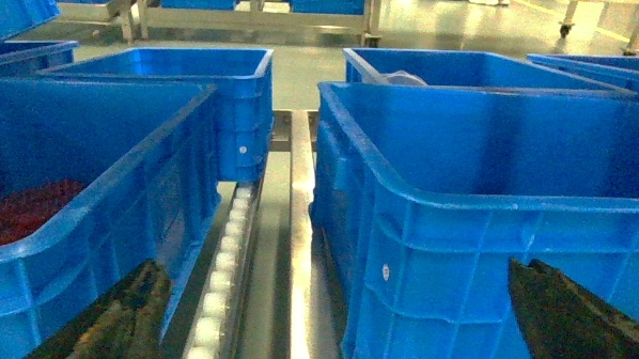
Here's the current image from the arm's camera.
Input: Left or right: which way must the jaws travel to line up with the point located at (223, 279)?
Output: Left
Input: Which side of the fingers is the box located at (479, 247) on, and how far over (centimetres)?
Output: Right 8.2 centimeters
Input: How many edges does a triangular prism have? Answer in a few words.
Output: Nine edges.
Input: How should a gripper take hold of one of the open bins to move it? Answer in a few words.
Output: Grip the rim and keep it level.
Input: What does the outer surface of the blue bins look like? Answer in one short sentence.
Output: It is plain blue with a slightly rough, speckled look.
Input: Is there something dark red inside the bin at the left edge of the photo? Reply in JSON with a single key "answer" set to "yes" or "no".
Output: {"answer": "yes"}
